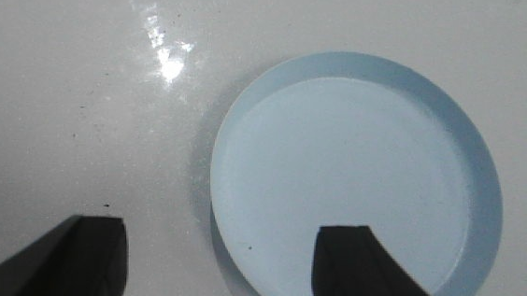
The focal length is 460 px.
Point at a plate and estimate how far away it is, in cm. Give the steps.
Position in the image: (341, 138)
Edges: (213, 207), (495, 168)
Size in the image = √((495 - 213)² + (207 - 168)²) = 285 px
Physical size ≈ 18.5 cm
Distance from the camera = focal length · physical size / size in the image = 460 · 18.5 / 285 = 29.9 cm
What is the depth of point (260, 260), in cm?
28.6
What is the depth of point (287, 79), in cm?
33.0
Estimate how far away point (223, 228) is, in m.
0.282
